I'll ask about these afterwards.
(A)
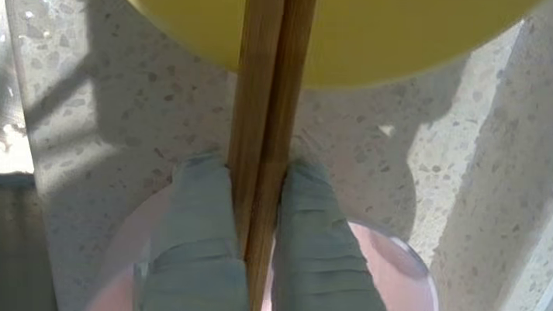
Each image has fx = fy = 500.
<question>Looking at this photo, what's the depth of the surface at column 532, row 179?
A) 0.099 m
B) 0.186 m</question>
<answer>B</answer>
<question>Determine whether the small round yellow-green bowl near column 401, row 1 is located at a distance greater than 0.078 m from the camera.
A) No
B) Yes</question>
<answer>B</answer>
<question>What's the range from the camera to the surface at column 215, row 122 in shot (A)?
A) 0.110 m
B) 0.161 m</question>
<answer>B</answer>
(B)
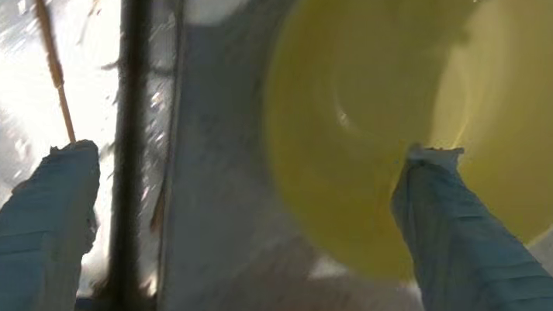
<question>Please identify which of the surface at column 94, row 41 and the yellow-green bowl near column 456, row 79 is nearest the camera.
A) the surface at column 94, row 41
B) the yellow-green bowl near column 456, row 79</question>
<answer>B</answer>
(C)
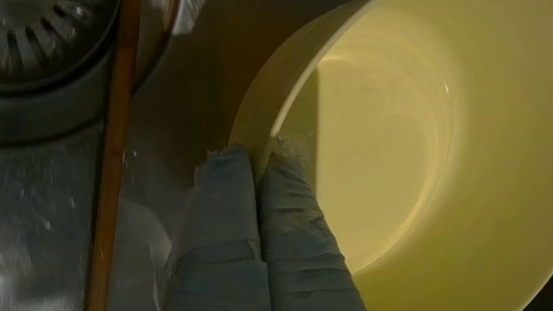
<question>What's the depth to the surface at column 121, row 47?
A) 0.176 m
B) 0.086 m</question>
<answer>A</answer>
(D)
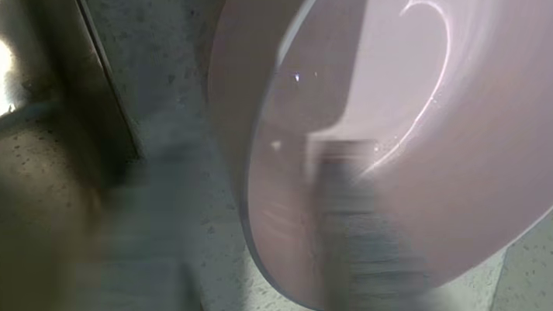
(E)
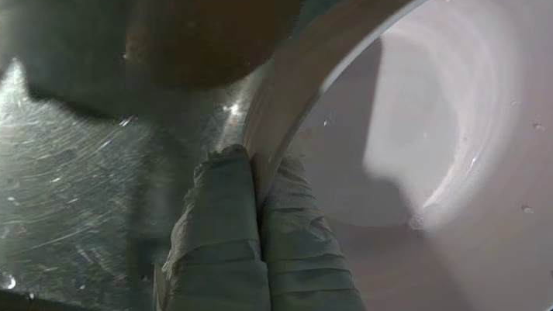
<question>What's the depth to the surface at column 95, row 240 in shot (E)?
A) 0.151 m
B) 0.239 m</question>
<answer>B</answer>
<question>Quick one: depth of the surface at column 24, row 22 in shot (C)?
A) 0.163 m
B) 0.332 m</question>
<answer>A</answer>
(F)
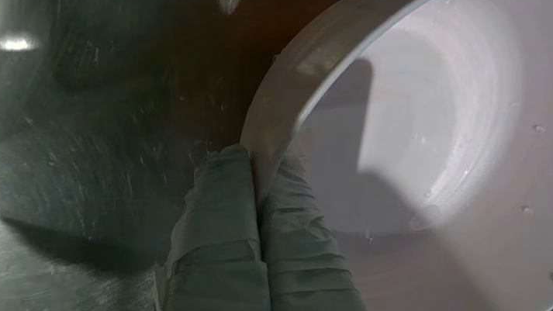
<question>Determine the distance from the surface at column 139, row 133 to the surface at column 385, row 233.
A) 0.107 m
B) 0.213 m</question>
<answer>A</answer>
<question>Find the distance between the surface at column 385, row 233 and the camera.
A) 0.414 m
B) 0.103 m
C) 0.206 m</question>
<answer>C</answer>
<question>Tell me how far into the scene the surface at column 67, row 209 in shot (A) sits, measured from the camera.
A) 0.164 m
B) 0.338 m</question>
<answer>A</answer>
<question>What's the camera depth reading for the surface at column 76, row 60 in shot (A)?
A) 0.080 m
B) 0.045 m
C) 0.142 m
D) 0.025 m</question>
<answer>C</answer>
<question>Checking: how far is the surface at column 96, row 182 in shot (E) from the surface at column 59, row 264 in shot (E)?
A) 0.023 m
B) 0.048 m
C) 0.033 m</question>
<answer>B</answer>
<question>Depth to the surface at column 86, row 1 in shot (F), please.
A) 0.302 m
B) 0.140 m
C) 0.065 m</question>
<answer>B</answer>
